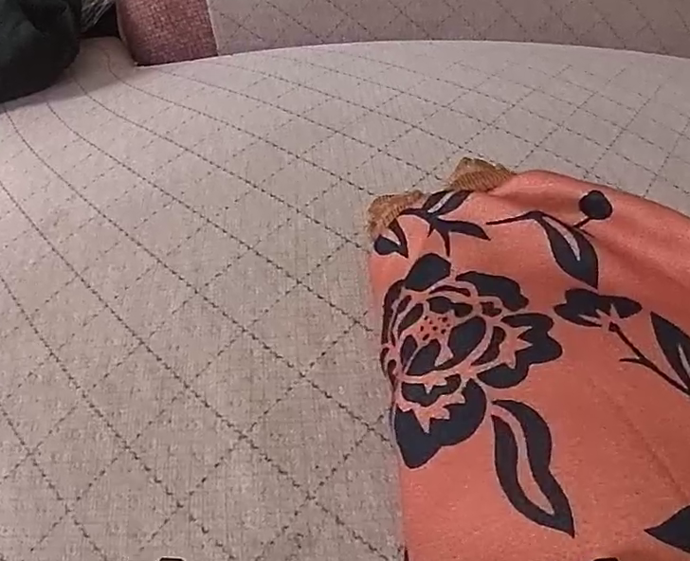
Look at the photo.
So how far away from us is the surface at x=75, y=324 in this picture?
Approximately 24.8 cm.
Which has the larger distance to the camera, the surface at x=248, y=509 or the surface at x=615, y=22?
The surface at x=615, y=22.
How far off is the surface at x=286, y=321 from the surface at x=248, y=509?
Approximately 8.2 cm.
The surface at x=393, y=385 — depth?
Approximately 17.1 cm.
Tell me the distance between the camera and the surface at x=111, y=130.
Approximately 38.6 cm.
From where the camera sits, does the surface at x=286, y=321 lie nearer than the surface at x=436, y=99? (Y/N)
Y.
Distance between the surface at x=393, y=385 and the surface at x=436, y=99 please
Approximately 25.4 cm.
